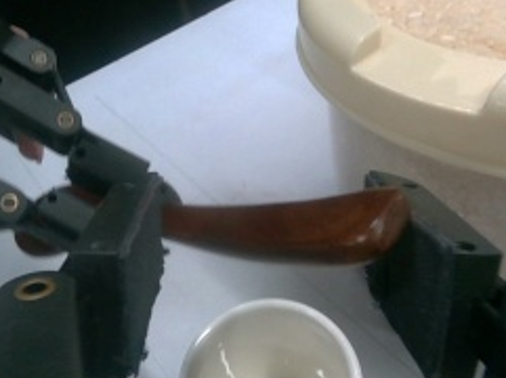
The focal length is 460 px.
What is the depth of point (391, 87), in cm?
13.4
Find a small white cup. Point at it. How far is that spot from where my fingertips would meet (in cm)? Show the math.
Where the fingertips would meet: at (257, 208), depth ≈ 11.2 cm
Small white cup: at (269, 376), depth ≈ 19.5 cm
Ahead = object depth − fingertip depth = 19.5 − 11.2 = 8.3 cm
Right of the fingertips ≈ 1.2 cm
Down from the fingertips ≈ 7.7 cm
Straight-line distance = √(ahead² + right² + down²) = √(8.3² + 1.2² + 7.7²) = 11.4 cm
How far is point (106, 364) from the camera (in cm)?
7.6
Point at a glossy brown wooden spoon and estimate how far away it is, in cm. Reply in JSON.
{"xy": [341, 229], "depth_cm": 8.2}
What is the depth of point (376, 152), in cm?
17.3
